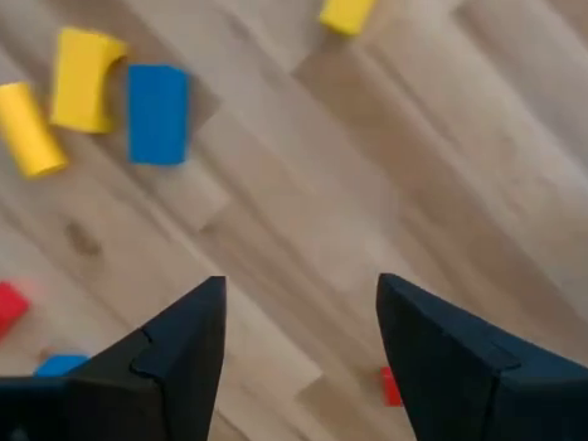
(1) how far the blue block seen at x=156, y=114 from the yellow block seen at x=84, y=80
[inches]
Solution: ~2.2 inches
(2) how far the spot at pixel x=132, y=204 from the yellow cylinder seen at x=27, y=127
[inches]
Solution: ~3.4 inches
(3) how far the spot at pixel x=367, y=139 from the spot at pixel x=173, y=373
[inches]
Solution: ~9.5 inches
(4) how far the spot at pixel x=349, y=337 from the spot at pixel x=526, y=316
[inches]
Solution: ~5.0 inches
